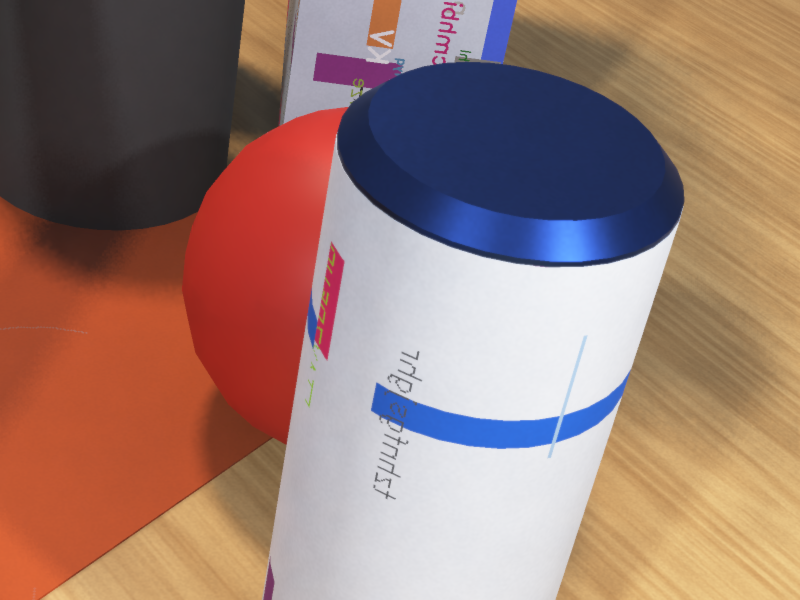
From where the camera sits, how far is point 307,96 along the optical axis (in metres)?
0.416

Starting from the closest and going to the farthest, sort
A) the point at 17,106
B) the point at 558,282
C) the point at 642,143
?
the point at 558,282, the point at 642,143, the point at 17,106

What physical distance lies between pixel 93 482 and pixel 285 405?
5.1cm

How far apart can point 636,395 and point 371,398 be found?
0.604 ft

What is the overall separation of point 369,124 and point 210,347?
0.397 feet

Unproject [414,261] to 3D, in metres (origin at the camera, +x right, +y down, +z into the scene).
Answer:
(0.002, -0.005, 0.210)

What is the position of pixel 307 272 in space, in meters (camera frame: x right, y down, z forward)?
(-0.019, -0.006, 0.310)

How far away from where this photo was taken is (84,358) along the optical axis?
373mm

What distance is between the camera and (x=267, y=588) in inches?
10.84

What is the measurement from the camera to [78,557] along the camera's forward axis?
0.321 metres

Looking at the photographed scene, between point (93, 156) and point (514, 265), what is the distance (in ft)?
0.731

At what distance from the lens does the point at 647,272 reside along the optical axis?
21.8 centimetres

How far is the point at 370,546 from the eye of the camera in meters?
0.242

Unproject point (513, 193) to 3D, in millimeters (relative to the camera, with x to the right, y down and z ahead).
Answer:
(16, -15, 211)

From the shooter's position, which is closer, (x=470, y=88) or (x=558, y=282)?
(x=558, y=282)

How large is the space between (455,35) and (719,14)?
9.28 inches

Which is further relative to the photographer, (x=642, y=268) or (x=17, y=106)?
(x=17, y=106)

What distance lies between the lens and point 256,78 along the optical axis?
50.2 cm

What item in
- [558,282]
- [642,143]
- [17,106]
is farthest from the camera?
[17,106]

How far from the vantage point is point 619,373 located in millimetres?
231

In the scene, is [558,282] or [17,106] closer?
[558,282]

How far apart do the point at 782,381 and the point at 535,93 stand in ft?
0.670

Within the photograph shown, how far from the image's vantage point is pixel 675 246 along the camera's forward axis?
461mm
